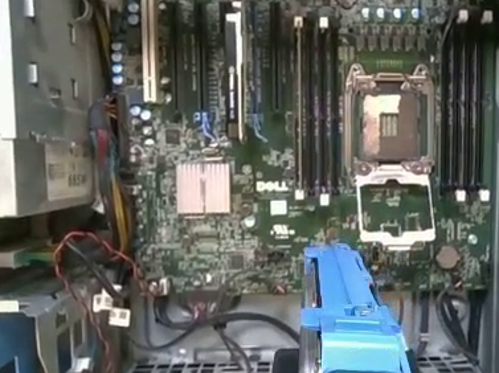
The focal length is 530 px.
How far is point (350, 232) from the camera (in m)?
0.446
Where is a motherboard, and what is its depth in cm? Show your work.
Position in the image: (302, 89)
Opposite edges: (121, 113), (491, 104)
Apparent span = √((491 - 121)² + (113 - 104)²) = 370 px
Actual span ≈ 30.7 cm
Distance from the camera = focal length × actual span / apparent span = 530 × 30.7 / 370 = 44.0 cm
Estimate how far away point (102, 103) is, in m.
0.373
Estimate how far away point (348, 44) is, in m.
0.430
